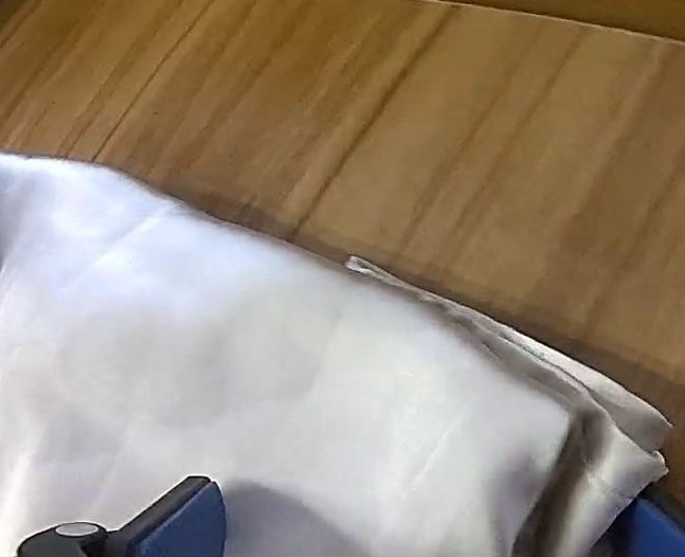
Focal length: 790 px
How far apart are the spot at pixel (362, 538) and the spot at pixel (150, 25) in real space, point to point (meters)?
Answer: 0.283 metres
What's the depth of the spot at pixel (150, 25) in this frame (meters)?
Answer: 0.351 metres
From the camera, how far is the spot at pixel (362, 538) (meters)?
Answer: 0.141 metres
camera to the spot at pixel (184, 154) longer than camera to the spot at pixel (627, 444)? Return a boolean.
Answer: true
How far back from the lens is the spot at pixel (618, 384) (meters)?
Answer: 0.156 metres
